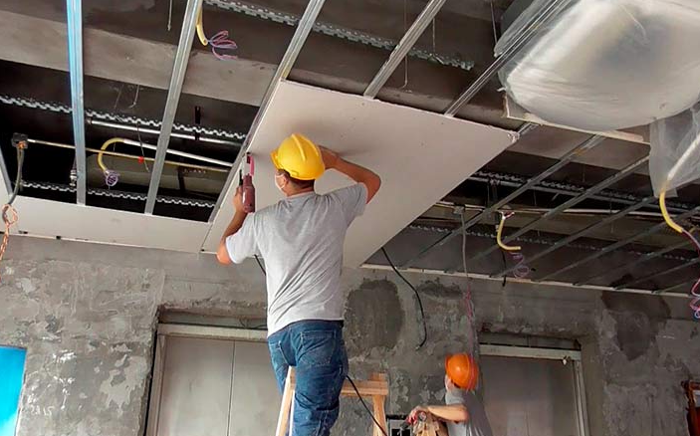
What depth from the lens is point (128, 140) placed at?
8.72 feet

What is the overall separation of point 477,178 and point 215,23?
57.0 inches

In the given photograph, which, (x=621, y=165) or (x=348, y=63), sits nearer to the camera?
(x=348, y=63)

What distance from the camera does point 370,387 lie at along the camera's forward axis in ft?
7.97

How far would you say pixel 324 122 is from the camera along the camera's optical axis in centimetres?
229

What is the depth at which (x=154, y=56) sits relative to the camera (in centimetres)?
205

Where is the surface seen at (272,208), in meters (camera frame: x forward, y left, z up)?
(2.25, 0.27, 0.03)

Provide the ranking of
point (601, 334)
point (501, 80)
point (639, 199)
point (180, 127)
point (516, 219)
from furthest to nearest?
point (601, 334), point (516, 219), point (639, 199), point (180, 127), point (501, 80)

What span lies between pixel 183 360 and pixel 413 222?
60.3 inches

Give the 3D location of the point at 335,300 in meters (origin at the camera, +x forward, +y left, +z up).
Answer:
(2.12, 0.05, -0.27)

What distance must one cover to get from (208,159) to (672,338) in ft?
11.9

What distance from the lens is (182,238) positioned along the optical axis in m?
3.42

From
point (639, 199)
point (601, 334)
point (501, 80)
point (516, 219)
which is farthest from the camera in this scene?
point (601, 334)

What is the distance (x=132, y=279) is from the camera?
3.52 metres

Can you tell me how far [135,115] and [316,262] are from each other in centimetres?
102

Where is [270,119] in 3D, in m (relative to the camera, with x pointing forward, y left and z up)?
(2.26, 0.28, 0.35)

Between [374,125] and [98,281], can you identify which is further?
[98,281]

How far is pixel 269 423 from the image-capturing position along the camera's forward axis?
12.0 feet

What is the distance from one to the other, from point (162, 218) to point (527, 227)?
1.87m

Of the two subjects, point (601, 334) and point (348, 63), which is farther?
point (601, 334)

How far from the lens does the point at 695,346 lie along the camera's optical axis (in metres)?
4.58

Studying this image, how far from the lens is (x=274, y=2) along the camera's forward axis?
6.50 ft

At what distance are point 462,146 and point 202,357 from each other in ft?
6.82
